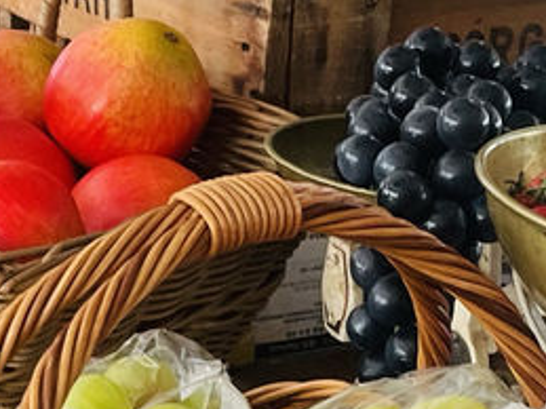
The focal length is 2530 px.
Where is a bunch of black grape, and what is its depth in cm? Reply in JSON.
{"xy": [433, 163], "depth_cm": 124.3}
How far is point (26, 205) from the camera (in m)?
1.257
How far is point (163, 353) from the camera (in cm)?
119.1
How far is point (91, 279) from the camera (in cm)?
108.0
